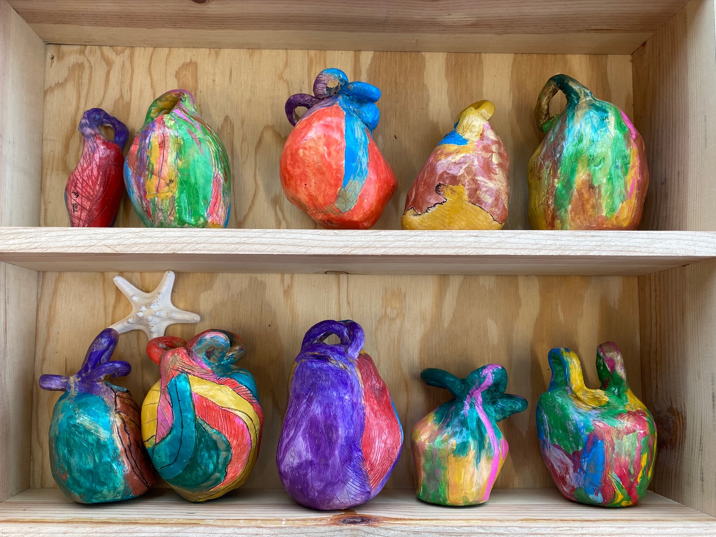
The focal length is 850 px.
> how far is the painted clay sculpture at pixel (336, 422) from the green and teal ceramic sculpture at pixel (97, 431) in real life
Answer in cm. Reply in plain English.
The 3D distance between the green and teal ceramic sculpture at pixel (97, 431) and the painted clay sculpture at pixel (336, 422) comes to 18.2 cm.
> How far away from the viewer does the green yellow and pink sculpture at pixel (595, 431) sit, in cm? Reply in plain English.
The distance between the lens and the green yellow and pink sculpture at pixel (595, 431) is 65.5 cm.
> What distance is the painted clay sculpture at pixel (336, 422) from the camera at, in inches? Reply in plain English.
The distance between the lens and the painted clay sculpture at pixel (336, 422) is 24.8 in.
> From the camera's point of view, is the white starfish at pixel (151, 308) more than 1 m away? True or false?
False
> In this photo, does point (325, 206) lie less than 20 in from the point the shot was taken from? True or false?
False
